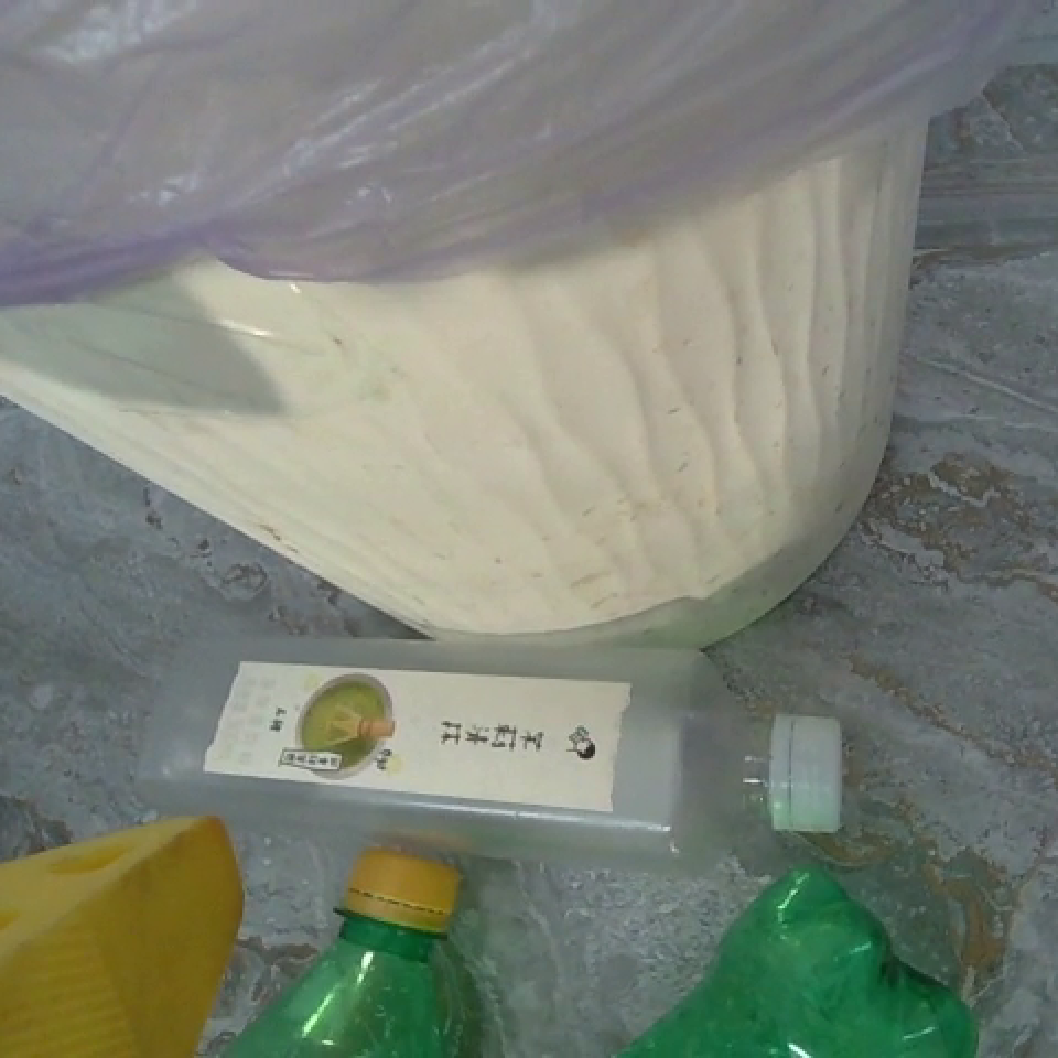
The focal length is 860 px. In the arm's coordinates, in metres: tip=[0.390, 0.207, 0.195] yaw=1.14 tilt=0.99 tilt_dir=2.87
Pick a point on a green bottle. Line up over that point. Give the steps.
Green bottle: pixel (807, 979)
Spot straight below the gripper: (791, 944)
Offset right in the picture: about 0.003 m
Offset up in the picture: about -0.006 m
Picture right, in the arm's axes = (cos(yaw), sin(yaw)) = (cos(1.14), sin(1.14)) = (0.418, 0.909)
Picture up, in the arm's axes = (-sin(yaw), cos(yaw)) = (-0.909, 0.418)
Move = offset right * picture right + offset up * picture up = 0.003 * (0.418, 0.909) + (-0.006) * (-0.909, 0.418) = (0.007, 0.000) m
New position = tip + move = (0.390, 0.207) + (0.007, 0.000) = (0.397, 0.207) m
Length of the move = sqrt(0.007^2 + 0.000^2) = 0.007 m
Lined up before the move (within 0.02 m)? 0.007 < 0.02, so yes
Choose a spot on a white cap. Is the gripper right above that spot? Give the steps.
White cap: pixel (807, 743)
Spot straight below the gripper: (791, 944)
Offset right in the picture: about 0.007 m
Offset up in the picture: about 0.049 m
Picture right, in the arm's axes = (cos(yaw), sin(yaw)) = (cos(1.14), sin(1.14)) = (0.418, 0.909)
Picture up, in the arm's axes = (-sin(yaw), cos(yaw)) = (-0.909, 0.418)
Move = offset right * picture right + offset up * picture up = 0.007 * (0.418, 0.909) + 0.049 * (-0.909, 0.418) = (-0.042, 0.027) m
New position = tip + move = (0.390, 0.207) + (-0.042, 0.027) = (0.348, 0.234) m
Length of the move = sqrt((-0.042)^2 + 0.027^2) = 0.050 m
Lined up (within 0.02 m)? 0.050 >= 0.02, so no
